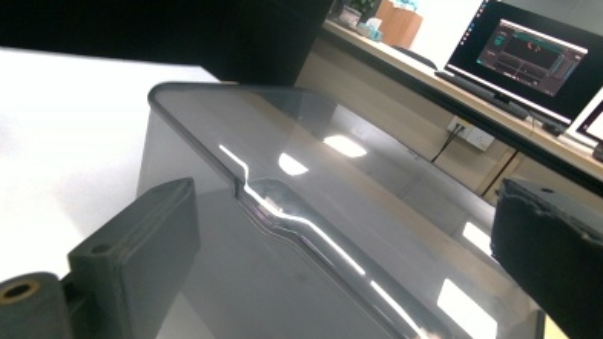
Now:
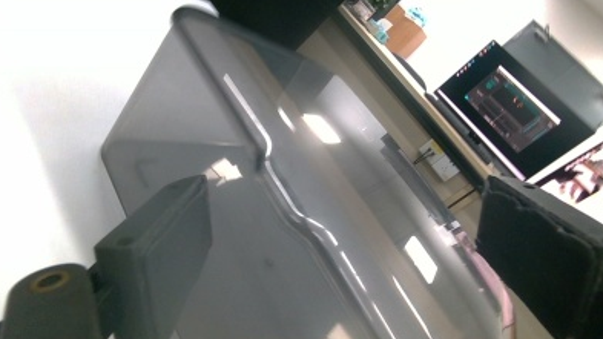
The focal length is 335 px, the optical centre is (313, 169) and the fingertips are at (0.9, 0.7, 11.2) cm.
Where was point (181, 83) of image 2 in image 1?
[172, 149]
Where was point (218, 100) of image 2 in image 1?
[202, 153]
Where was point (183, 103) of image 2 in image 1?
[178, 164]
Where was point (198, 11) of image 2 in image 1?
[172, 83]
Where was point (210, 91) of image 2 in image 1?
[194, 148]
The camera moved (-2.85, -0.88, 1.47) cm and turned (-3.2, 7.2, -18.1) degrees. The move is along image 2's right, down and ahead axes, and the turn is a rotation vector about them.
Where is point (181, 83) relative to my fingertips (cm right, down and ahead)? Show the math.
In image 1: (172, 149)
Lens distortion: small
Corrected for the turn = (172, 149) rotated by (3.2, -7.2, 18.1) degrees = (136, 76)
Disparity in x = 136 − 181 = -45 px
Pixels from centre = 136 − 313 = -177 px
Depth = (focal length × move right − pixels from centre × move ahead) ÷ disparity = (335 × (-2.85) − (-177) × 1.47) ÷ (-45) = (-954.75 − (-260.19)) ÷ (-45) = -694.56 ÷ (-45) = 15.4 cm
Right of the camera = (x − centre x) × depth ÷ focal length = (181 − 313) × 15.4 ÷ 335 = -6.1 cm
Down from the camera = (y − centre y) × depth ÷ focal length = (83 − 169) × 15.4 ÷ 335 = -4.0 cm
Offset = (right, down, depth) − fingertips = (-6.1, -4.0, 15.4) − (0.9, 0.7, 11.2) = (-7.0, -4.7, 4.2) cm
Would the fingertips close on that exact spot? no
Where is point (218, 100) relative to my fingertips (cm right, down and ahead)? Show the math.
In image 1: (202, 153)
Lens distortion: small
Corrected for the turn = (202, 153) rotated by (3.2, -7.2, 18.1) degrees = (167, 91)
Disparity in x = 167 − 218 = -51 px
Pixels from centre = 167 − 313 = -146 px
Depth = (focal length × move right − pixels from centre × move ahead) ÷ disparity = (335 × (-2.85) − (-146) × 1.47) ÷ (-51) = (-954.75 − (-214.62)) ÷ (-51) = -740.13 ÷ (-51) = 14.5 cm
Right of the camera = (x − centre x) × depth ÷ focal length = (218 − 313) × 14.5 ÷ 335 = -4.1 cm
Down from the camera = (y − centre y) × depth ÷ focal length = (100 − 169) × 14.5 ÷ 335 = -3.0 cm
Offset = (right, down, depth) − fingertips = (-4.1, -3.0, 14.5) − (0.9, 0.7, 11.2) = (-5.0, -3.7, 3.3) cm
Would the fingertips close on that exact spot? no
